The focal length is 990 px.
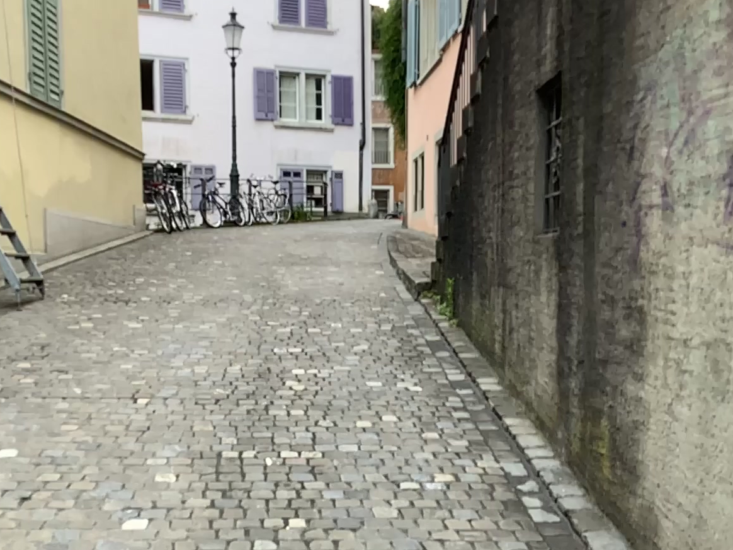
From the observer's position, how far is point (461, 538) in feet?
12.3

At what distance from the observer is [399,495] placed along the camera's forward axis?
418 cm

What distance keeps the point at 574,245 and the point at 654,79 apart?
3.53 feet

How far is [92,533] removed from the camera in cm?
364

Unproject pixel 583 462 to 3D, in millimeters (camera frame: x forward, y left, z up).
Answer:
(4152, -901, -780)

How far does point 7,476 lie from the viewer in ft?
13.9

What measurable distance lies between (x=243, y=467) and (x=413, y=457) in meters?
0.81

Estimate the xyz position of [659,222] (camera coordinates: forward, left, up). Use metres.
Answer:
(3.32, -0.96, 0.17)

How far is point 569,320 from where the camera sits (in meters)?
4.39

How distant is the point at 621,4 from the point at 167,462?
2.73 metres

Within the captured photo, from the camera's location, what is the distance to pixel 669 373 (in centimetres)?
323

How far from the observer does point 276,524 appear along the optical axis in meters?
3.81

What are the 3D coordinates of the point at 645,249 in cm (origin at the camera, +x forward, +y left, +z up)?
(345, -95, 8)

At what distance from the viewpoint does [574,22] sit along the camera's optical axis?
14.5 feet

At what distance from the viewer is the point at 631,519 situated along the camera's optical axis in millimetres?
3556
